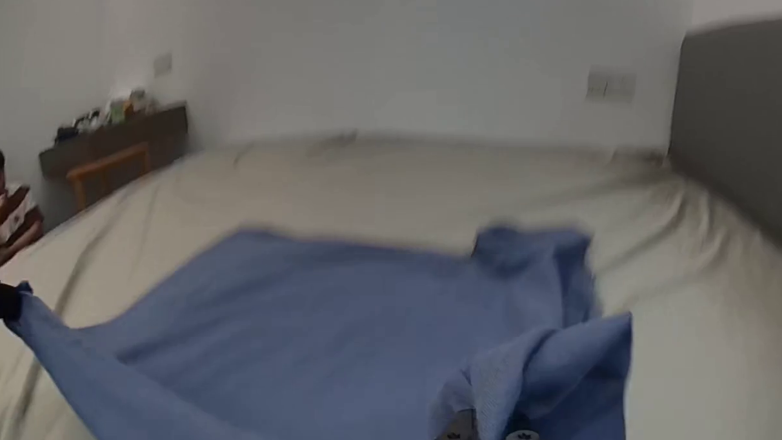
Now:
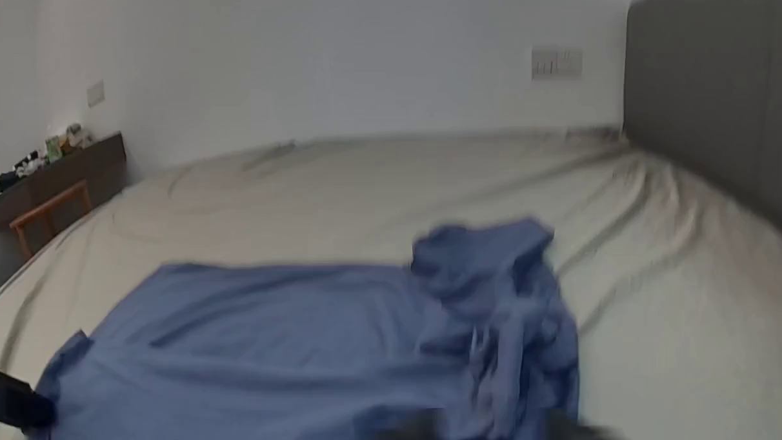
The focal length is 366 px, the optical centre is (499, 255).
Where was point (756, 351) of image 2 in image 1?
[752, 360]
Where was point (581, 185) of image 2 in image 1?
[621, 203]
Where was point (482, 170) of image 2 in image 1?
[534, 179]
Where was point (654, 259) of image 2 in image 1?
[677, 274]
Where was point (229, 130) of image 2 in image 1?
[294, 114]
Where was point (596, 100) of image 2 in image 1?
[645, 125]
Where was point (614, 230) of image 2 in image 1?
[646, 245]
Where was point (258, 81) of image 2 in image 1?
[327, 71]
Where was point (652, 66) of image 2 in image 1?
[700, 98]
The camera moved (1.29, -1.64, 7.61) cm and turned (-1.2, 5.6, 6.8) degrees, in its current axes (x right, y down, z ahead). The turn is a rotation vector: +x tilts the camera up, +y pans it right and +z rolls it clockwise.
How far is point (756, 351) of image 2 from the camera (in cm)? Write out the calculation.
In image 1: (752, 360)
Lens distortion: too large to triangulate
Estimated depth ≈ 29.6 cm
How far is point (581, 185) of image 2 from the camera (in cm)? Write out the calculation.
In image 1: (621, 203)
Lens distortion: small
Without the rotation = (621, 203) rotated by (1.2, -5.6, -6.8) degrees = (576, 185)
Shift in x = 576 - 581 = -5 px, too small to triangulate
Estimated depth ≈ 72.2 cm
